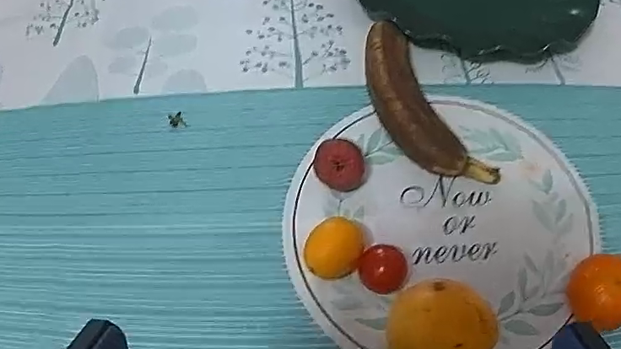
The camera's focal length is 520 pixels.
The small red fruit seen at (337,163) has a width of 3.1 cm.
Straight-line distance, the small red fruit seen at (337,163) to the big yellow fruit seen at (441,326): 12.1 cm.
